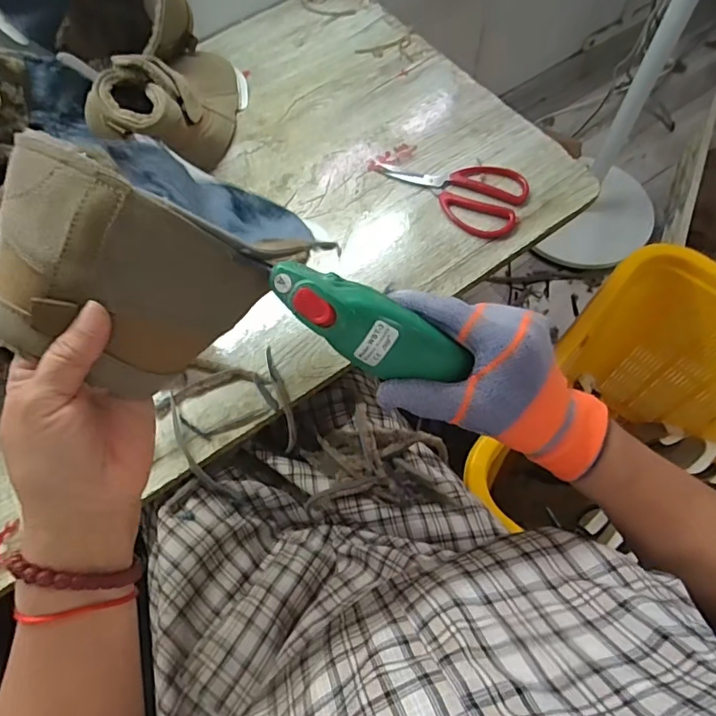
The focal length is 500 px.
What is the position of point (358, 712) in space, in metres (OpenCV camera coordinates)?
(0.000, 0.156, 0.222)

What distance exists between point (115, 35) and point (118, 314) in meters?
0.645

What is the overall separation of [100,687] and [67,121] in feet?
2.253

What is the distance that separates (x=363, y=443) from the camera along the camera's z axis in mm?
523

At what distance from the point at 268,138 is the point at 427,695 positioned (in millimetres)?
692

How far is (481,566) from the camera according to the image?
314 millimetres

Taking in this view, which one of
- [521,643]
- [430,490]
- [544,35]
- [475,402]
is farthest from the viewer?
[544,35]

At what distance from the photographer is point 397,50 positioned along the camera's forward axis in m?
0.779

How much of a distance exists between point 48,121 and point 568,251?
3.543ft

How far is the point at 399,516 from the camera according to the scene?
19.38 inches

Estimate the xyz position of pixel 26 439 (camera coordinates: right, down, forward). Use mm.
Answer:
(-157, 39, 239)

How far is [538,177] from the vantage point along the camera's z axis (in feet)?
2.120

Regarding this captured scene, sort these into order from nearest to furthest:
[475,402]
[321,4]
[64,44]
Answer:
[475,402] < [64,44] < [321,4]

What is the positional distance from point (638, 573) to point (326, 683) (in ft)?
0.619

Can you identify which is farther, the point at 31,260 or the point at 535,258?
the point at 535,258

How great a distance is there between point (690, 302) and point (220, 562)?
0.768m

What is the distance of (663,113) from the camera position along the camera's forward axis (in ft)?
4.865

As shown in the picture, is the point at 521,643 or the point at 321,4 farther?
the point at 321,4

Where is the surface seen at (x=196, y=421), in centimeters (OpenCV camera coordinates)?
(-16.7, 6.6, 52.0)

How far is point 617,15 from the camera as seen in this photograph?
149.8 centimetres

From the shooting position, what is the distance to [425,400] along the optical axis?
0.292 m

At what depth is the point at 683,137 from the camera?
4.317 ft

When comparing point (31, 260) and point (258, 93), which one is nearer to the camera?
point (31, 260)
